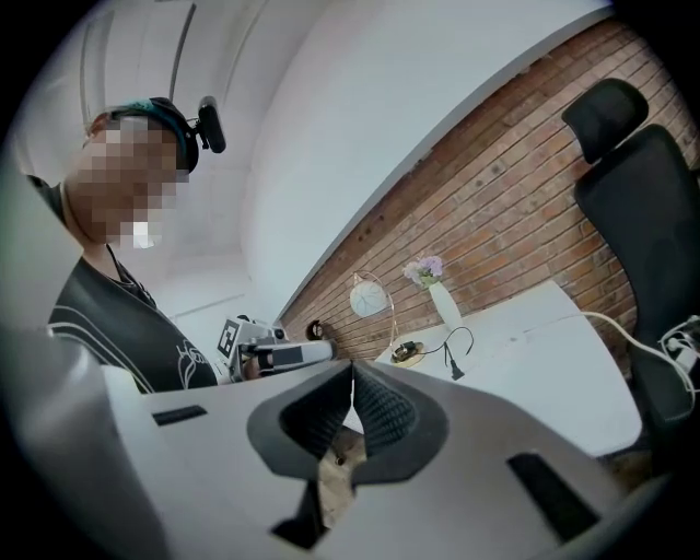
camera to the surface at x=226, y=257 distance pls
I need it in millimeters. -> approximately 2656 mm
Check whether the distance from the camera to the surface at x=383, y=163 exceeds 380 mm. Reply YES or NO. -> YES
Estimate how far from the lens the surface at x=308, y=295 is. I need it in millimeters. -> approximately 1602 mm
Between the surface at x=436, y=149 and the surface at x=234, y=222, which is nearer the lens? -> the surface at x=436, y=149
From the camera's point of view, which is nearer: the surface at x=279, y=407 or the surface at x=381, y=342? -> the surface at x=279, y=407
